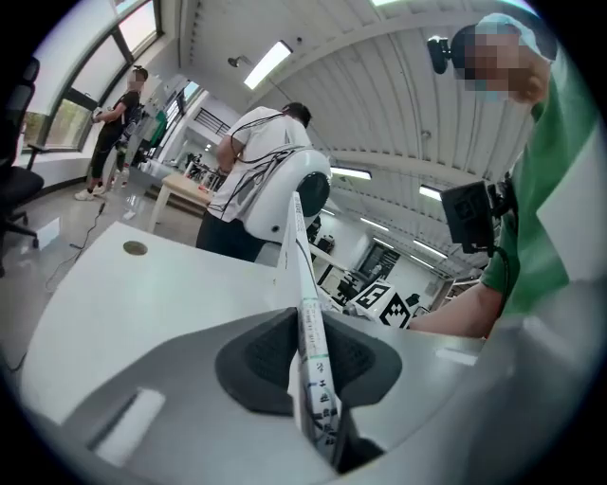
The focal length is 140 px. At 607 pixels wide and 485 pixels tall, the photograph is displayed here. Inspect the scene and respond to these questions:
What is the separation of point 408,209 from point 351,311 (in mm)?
4172

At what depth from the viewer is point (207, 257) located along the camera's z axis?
383 millimetres

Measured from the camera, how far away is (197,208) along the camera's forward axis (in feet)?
8.522

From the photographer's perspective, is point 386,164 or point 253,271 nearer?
point 253,271

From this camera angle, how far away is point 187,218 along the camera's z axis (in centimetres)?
223.9

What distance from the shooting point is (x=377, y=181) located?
3.084 m

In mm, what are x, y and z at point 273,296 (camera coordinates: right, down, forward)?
(-83, 169, 405)

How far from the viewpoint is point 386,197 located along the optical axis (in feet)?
11.419

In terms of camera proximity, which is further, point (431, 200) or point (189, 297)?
point (431, 200)

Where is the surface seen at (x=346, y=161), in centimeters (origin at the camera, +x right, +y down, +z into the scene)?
(104.0, -182.9, 297.8)

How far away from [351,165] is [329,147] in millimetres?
672

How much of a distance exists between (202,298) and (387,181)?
3.645 meters

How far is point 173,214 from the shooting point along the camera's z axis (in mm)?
1987

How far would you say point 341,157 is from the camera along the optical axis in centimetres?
279.0

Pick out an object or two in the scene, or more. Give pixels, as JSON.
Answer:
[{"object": "book", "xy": [308, 322]}]

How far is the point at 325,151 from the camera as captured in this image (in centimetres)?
304.6

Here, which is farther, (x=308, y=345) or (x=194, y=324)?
(x=194, y=324)

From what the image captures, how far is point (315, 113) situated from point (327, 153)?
1.086 metres
